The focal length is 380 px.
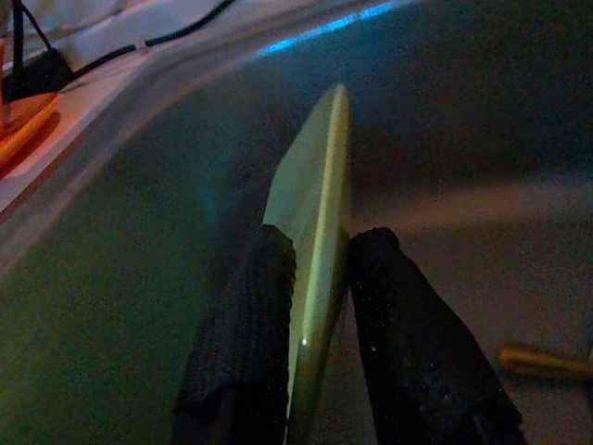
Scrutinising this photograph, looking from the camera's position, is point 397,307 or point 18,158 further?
point 18,158

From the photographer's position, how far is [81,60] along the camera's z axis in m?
0.36

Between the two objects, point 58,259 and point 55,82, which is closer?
point 58,259

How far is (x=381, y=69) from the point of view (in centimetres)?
23.6

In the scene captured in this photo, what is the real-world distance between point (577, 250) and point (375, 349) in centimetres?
25.3

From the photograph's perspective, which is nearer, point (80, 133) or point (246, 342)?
point (246, 342)

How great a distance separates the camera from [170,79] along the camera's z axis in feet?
0.91

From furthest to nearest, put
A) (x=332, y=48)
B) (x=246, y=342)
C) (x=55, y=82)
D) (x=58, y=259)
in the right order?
(x=55, y=82), (x=332, y=48), (x=58, y=259), (x=246, y=342)

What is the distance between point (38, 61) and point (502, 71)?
40.1cm

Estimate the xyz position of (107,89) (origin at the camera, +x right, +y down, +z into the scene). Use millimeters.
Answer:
(-145, -100, 294)

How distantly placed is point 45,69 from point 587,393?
488mm

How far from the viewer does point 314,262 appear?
0.265 ft

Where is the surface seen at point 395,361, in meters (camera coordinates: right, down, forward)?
(0.017, 0.024, 0.062)

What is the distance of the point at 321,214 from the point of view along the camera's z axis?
0.285 feet

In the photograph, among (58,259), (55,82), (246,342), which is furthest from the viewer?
(55,82)

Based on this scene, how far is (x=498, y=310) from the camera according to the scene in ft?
0.81

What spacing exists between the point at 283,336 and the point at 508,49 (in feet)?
0.75

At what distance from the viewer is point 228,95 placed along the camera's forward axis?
25.0 cm

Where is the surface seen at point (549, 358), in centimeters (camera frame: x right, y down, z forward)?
(14.8, 8.0, 21.6)

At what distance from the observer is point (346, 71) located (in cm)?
24.1

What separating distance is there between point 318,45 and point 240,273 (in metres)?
0.20

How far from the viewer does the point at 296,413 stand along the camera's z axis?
66mm

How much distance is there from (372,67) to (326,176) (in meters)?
0.17
